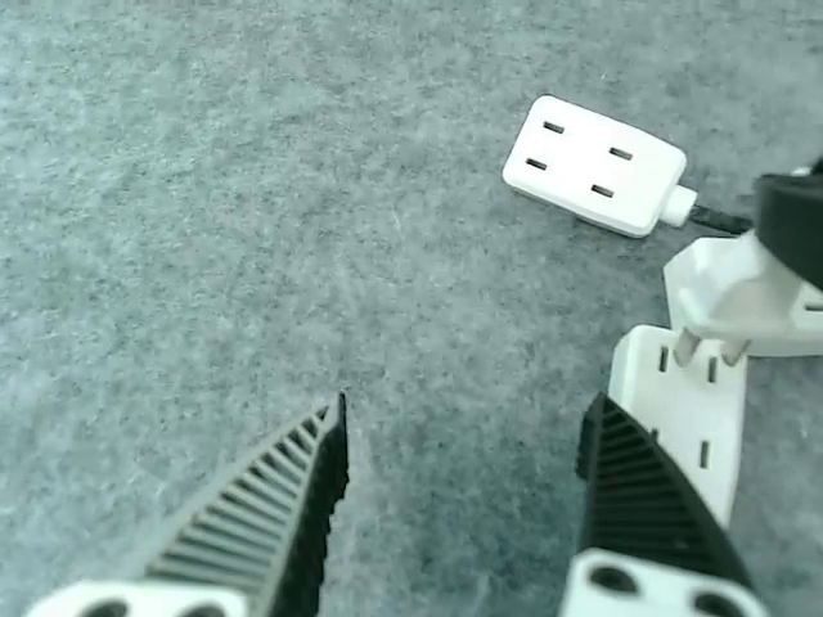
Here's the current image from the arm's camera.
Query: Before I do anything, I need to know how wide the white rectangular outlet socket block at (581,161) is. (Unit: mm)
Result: 31
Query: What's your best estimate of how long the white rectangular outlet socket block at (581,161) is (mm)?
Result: 56
